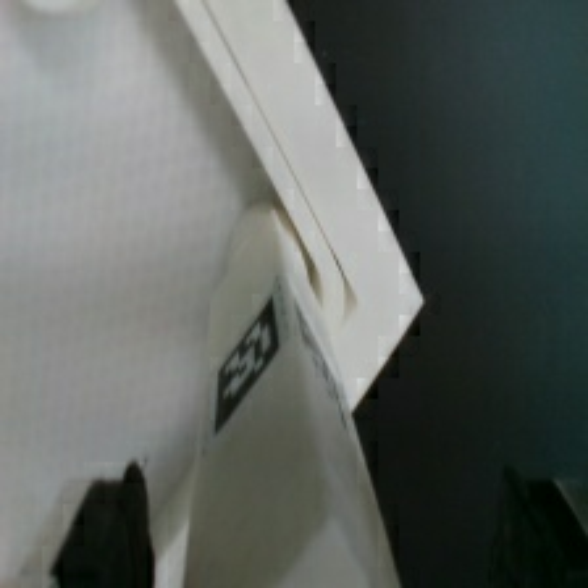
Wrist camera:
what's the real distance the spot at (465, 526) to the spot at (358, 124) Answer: 14.3 cm
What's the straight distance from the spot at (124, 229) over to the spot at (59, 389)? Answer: 5.2 cm
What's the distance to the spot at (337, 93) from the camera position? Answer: 17.9 cm
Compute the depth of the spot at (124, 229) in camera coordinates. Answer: 17.5 cm
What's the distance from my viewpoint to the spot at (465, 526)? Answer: 23.3 cm
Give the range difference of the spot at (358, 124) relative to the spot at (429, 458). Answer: -3.8 cm
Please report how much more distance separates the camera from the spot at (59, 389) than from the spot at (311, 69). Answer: 3.6 cm
